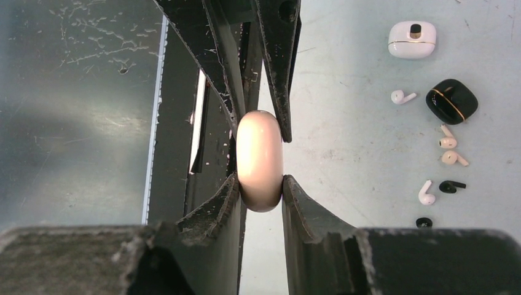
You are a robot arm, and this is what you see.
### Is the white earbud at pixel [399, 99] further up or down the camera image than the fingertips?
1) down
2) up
2) up

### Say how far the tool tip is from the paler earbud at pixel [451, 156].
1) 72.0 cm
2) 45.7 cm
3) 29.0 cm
3) 29.0 cm

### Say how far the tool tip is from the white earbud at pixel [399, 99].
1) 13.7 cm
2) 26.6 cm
2) 26.6 cm

